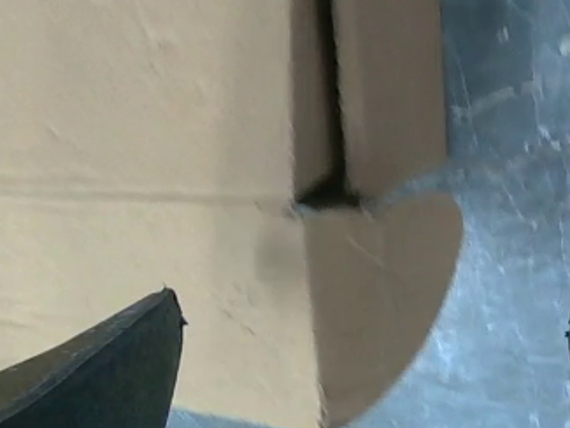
depth difference (the surface at (46, 106) farther than the surface at (295, 248)) (cm): 4.1
depth difference (the surface at (476, 128) farther than the surface at (139, 421)) (cm): 9.7
the surface at (418, 95) distance from lens (cm): 20.5
estimated 3D distance, the surface at (139, 421) to the surface at (476, 128) (cm): 14.8
